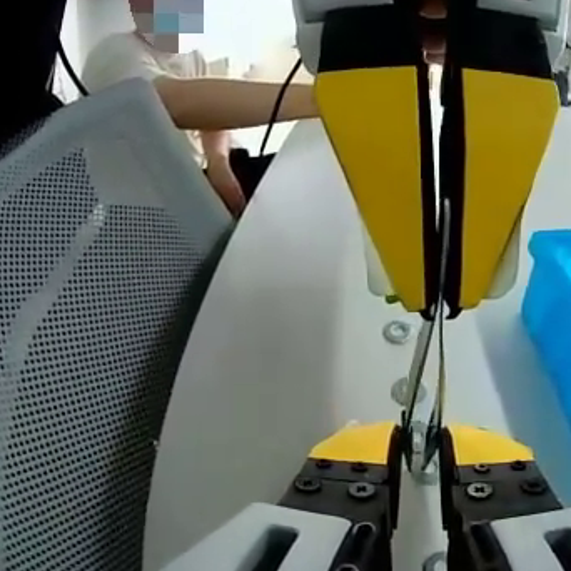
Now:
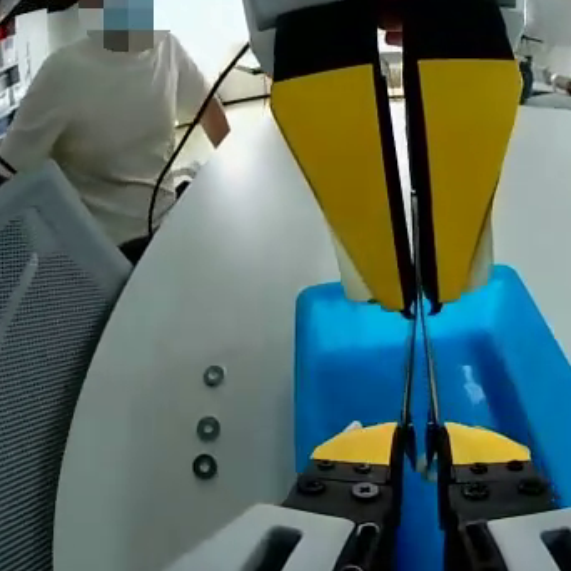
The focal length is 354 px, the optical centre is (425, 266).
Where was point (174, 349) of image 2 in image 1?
[329, 305]
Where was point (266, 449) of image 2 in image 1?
[489, 405]
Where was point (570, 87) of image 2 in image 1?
out of view
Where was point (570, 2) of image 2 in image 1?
out of view
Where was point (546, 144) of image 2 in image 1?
out of view
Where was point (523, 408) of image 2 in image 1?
out of view
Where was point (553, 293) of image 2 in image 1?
out of view
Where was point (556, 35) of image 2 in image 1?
out of view
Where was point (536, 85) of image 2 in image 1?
out of view
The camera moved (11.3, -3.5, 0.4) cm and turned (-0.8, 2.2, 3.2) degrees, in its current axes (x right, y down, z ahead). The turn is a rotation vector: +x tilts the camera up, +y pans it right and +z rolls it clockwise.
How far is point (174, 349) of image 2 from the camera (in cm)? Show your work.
Same point in image 1: (329, 305)
Lens distortion: too large to triangulate
Depth by eye ≈ 19.8 cm
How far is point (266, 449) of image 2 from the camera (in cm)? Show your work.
Same point in image 1: (489, 405)
Lens distortion: too large to triangulate
Depth by eye ≈ 15.6 cm
